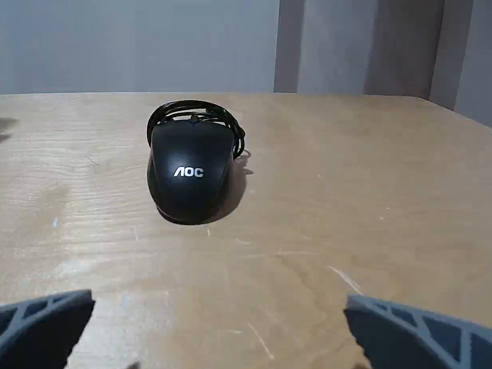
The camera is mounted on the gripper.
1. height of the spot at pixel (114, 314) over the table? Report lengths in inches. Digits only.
0.0
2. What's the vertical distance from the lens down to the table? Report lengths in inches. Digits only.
4.7
